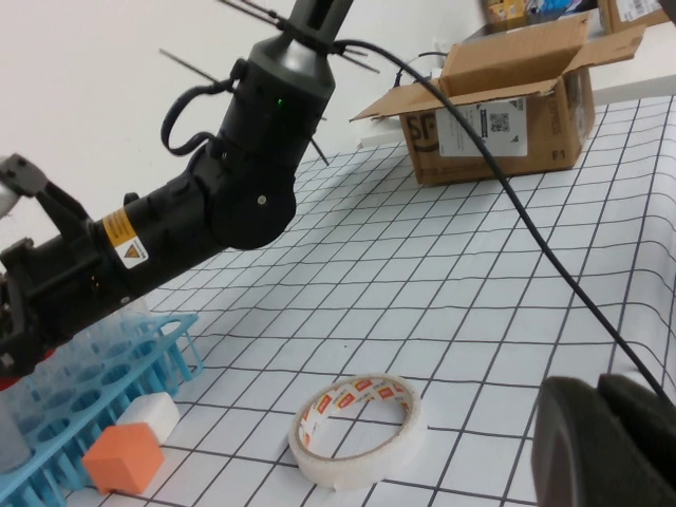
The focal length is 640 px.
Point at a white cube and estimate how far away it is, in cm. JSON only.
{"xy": [153, 415], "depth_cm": 49.6}
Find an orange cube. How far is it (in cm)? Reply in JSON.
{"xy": [123, 461], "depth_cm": 44.4}
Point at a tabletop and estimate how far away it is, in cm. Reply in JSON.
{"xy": [423, 286], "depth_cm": 60.7}
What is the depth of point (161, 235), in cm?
43.9
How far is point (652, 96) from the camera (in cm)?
95.6
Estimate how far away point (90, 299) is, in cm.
43.2
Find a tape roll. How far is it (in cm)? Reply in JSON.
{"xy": [358, 428], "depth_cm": 45.1}
